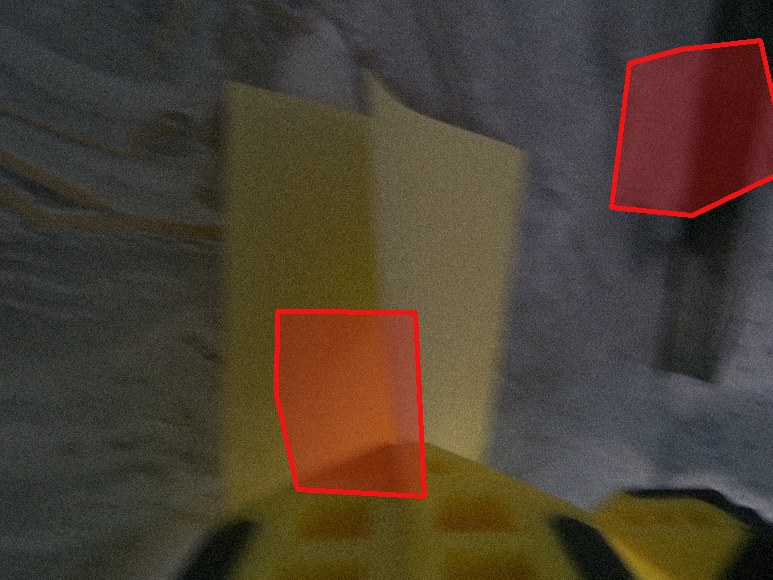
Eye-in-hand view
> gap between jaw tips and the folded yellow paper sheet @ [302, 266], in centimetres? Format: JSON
{"answer_cm": 4.4}
